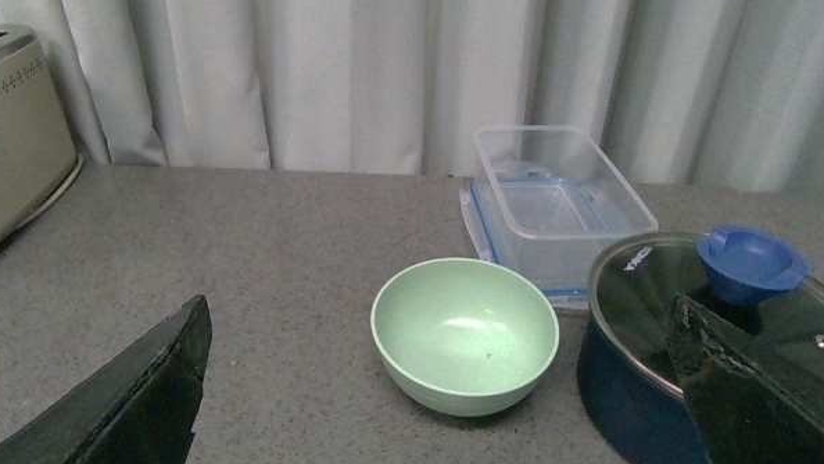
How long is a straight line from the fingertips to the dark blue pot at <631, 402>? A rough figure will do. 30 centimeters
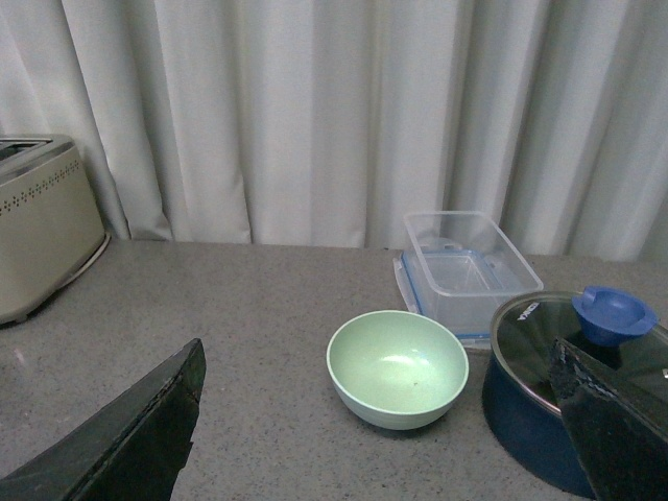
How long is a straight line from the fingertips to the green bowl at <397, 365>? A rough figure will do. 36 centimeters
